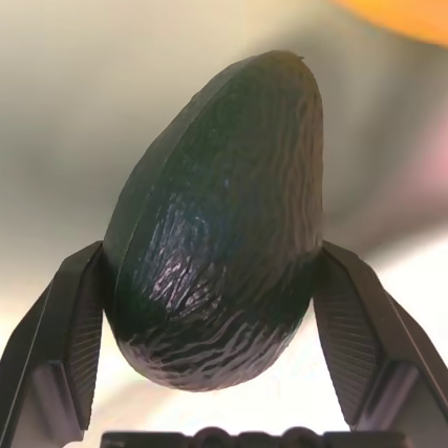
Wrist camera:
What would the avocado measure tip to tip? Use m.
0.088 meters
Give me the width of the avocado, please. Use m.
0.060 meters
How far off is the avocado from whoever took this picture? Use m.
0.100 meters
